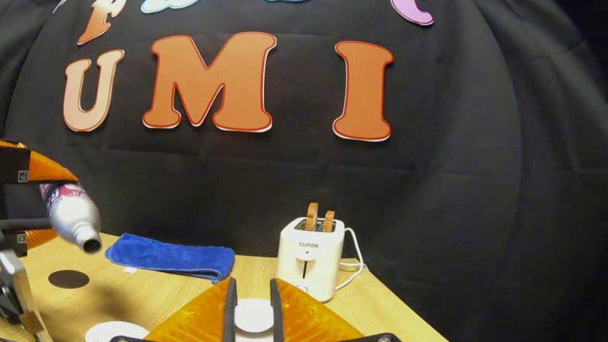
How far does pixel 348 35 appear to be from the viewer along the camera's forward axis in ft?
1.869

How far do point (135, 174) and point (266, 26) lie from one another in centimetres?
61.1

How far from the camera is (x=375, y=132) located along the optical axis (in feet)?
1.956

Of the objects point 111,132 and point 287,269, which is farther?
point 111,132

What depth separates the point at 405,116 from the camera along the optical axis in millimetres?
587

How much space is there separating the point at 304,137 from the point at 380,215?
1.004 feet

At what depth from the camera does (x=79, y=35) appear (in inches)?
20.91

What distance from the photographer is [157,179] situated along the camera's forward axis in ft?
1.980

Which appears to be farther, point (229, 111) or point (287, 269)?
point (229, 111)

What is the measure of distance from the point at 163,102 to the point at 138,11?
0.455m

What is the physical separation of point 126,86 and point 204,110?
29.0 cm

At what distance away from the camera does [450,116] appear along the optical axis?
1.878ft

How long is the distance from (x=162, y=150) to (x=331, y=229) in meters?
0.497

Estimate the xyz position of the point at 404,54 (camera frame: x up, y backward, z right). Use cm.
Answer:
(35.1, -56.9, 29.4)

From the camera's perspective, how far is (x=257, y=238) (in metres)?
0.641

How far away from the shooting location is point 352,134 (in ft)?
1.964

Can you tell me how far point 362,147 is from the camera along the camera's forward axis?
60.4 centimetres

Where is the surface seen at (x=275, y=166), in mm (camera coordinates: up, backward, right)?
(12, -613, -71)

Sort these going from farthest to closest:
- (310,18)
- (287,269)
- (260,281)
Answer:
(310,18), (260,281), (287,269)

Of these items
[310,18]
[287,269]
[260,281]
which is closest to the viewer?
[287,269]

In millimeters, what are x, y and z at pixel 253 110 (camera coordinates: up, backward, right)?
(173, -590, -121)

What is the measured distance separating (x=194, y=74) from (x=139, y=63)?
0.204m

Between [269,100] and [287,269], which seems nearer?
[287,269]
